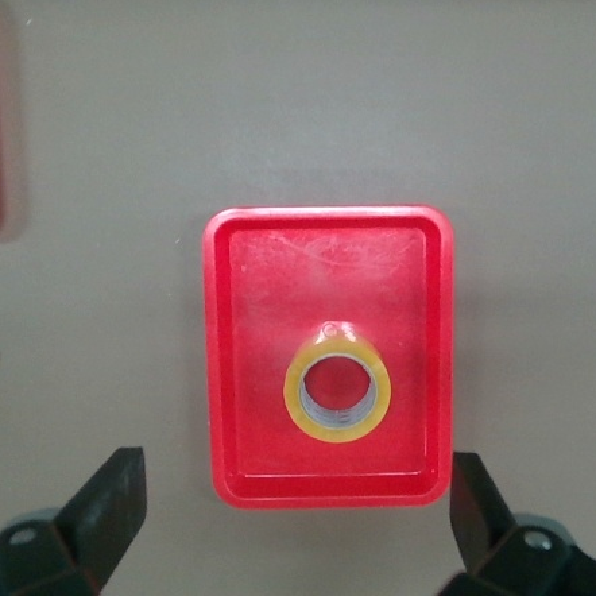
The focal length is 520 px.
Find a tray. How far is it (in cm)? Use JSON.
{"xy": [309, 266], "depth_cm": 57.7}
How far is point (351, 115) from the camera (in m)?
0.562
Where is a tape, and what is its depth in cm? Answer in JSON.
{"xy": [337, 389], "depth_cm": 59.1}
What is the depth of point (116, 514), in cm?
13.1
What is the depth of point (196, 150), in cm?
56.5
